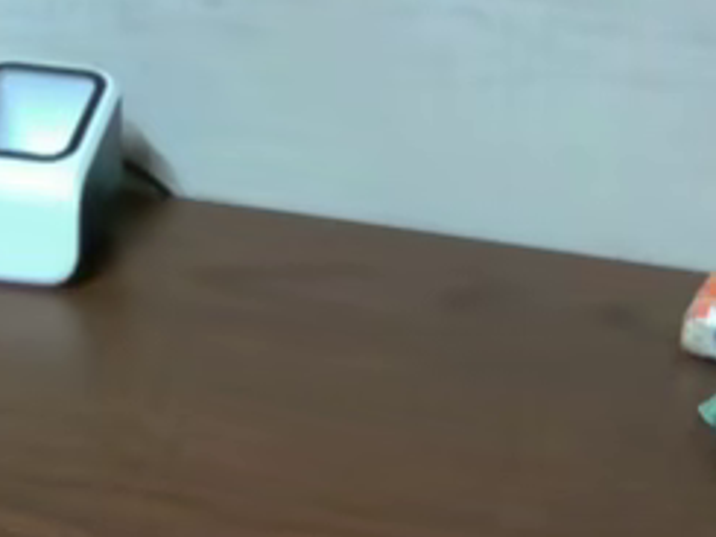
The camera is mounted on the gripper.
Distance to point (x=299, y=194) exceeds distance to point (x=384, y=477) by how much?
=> about 23.8 centimeters
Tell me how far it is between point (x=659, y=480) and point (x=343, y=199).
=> about 29.5 centimeters
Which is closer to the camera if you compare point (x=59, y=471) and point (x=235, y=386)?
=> point (x=59, y=471)
